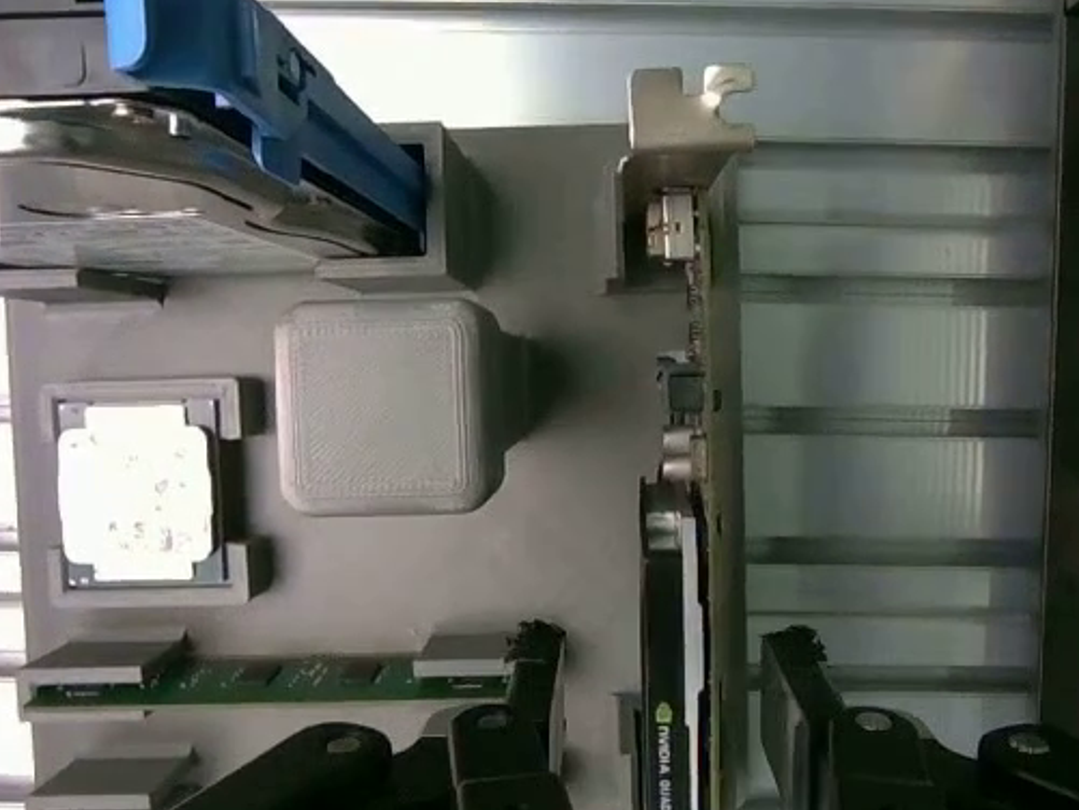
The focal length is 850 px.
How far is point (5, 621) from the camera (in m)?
0.26
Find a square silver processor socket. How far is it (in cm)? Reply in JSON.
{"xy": [149, 453], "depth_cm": 23.8}
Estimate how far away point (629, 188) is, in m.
0.16
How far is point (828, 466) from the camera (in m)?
0.26
